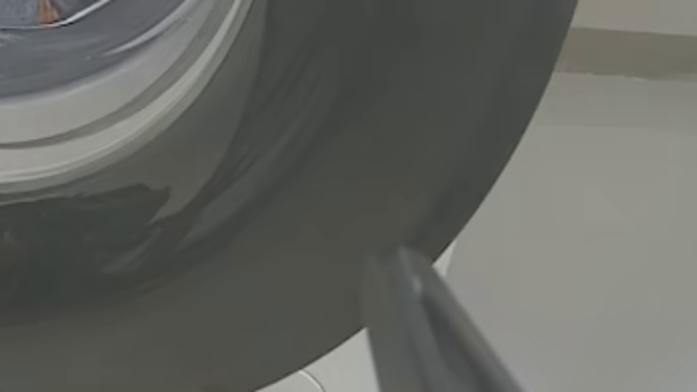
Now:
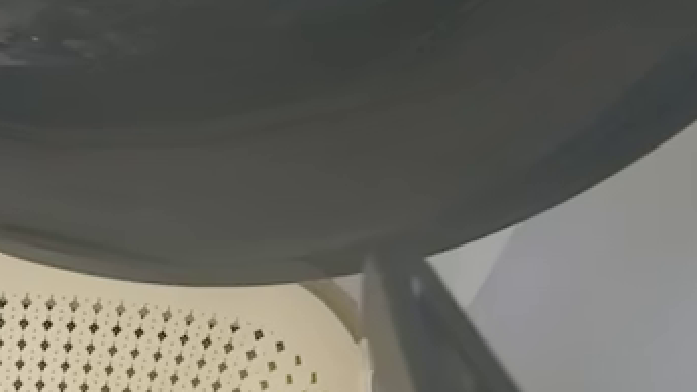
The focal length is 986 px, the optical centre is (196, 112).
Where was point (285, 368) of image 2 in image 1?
out of view
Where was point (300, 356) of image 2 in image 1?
out of view
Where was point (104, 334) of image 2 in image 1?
out of view
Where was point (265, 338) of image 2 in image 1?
out of view
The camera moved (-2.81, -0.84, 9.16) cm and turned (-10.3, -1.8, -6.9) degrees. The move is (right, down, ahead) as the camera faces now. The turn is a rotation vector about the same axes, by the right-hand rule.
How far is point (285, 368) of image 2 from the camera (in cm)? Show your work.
Match in image 1: out of view, so can't triangulate
Depth by eye ≈ 49.5 cm
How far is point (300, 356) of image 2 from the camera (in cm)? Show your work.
Match in image 1: out of view, so can't triangulate
Depth by eye ≈ 49.1 cm
